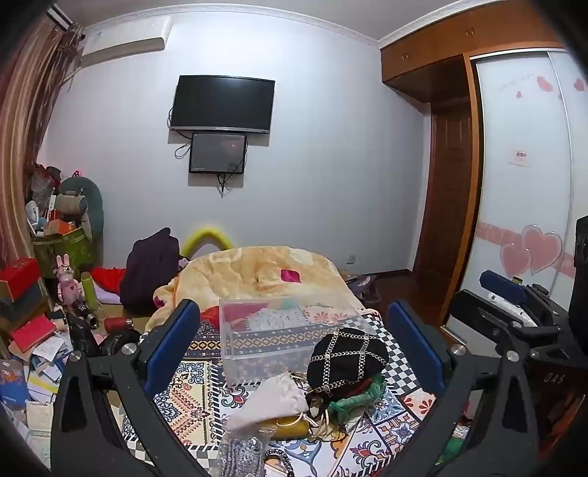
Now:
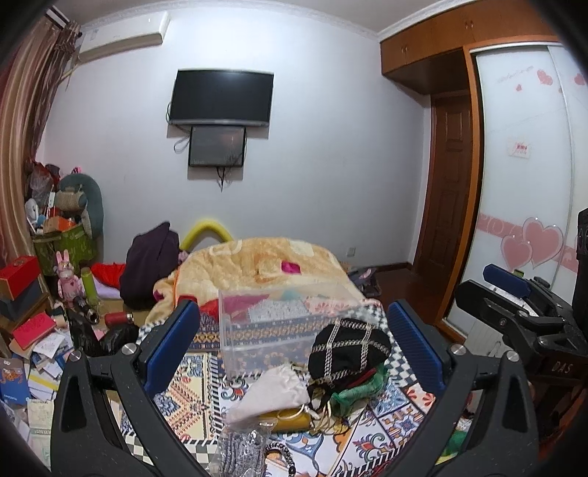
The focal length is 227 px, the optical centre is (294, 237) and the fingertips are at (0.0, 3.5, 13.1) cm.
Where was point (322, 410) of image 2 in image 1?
[320, 418]
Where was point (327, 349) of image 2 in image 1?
[325, 359]
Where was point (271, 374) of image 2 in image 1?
[271, 383]
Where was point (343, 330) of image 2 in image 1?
[342, 340]
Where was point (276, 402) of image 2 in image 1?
[275, 410]
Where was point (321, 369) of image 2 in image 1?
[319, 378]
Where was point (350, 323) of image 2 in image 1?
[348, 333]
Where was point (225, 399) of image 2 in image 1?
[226, 406]
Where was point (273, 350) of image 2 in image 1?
[273, 359]
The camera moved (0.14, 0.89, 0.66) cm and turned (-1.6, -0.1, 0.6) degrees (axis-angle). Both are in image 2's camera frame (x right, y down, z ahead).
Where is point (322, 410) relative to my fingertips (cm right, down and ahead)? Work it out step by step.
In image 1: (320, 418)
Lens distortion: too large to triangulate
Depth by eye ≈ 22.9 cm
Right of the camera ≈ 3.6 cm
Down from the camera ≈ 22.7 cm
Offset = (right, down, depth) − fingertips = (3.6, 22.7, 22.9) − (0.0, 3.5, 13.1) = (3.6, 19.2, 9.8) cm
Between the fingers? no
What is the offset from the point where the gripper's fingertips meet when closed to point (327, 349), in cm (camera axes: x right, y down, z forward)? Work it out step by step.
In image 1: (325, 359)
Lens distortion: too large to triangulate
Depth by eye ≈ 27.5 cm
Right of the camera ≈ 4.4 cm
Down from the camera ≈ 15.2 cm
Offset = (right, down, depth) − fingertips = (4.4, 15.2, 27.5) − (0.0, 3.5, 13.1) = (4.4, 11.7, 14.4) cm
Between the fingers? no
